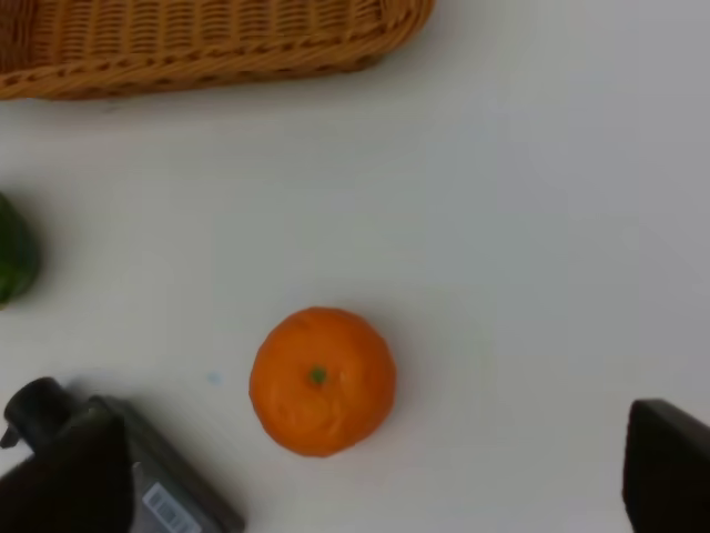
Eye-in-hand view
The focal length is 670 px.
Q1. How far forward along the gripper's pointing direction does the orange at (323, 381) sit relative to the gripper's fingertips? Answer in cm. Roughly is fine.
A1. It's 18cm.

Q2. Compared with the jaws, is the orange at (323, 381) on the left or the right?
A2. My answer: left.

